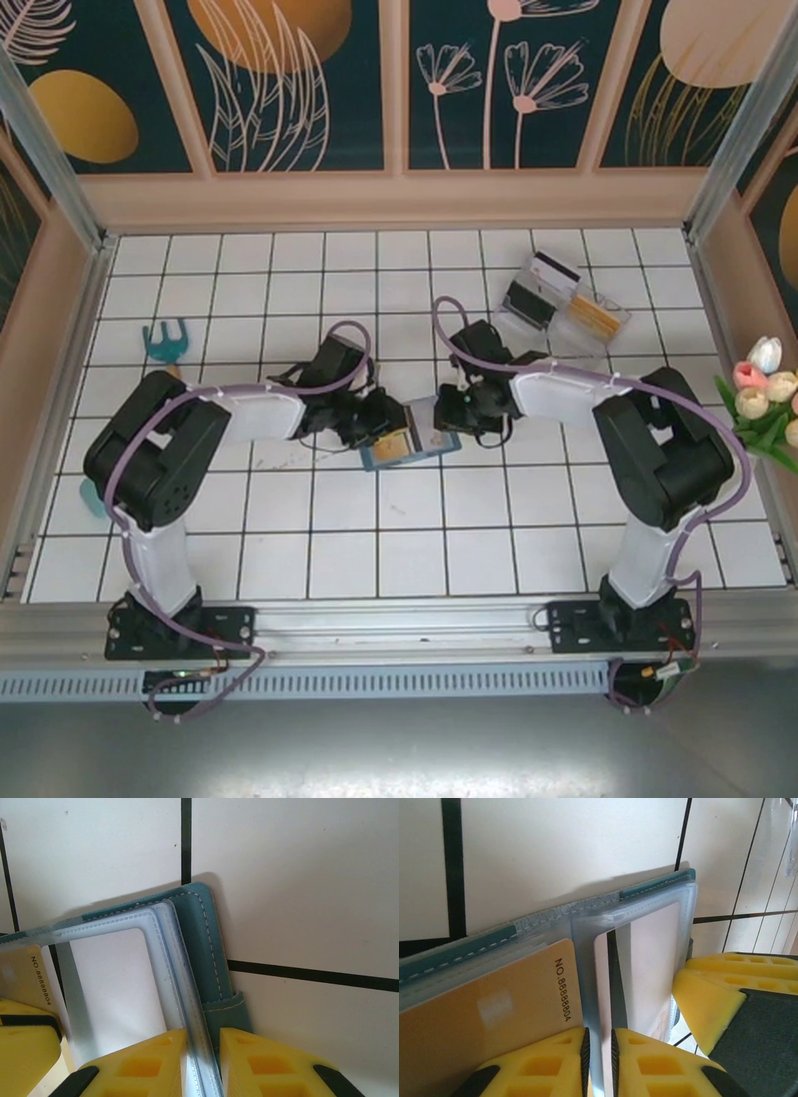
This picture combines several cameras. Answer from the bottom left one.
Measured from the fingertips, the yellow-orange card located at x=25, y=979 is 3.7 inches away.
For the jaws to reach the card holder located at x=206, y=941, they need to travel 0.0 inches right, 1.5 inches up and 0.4 inches forward.
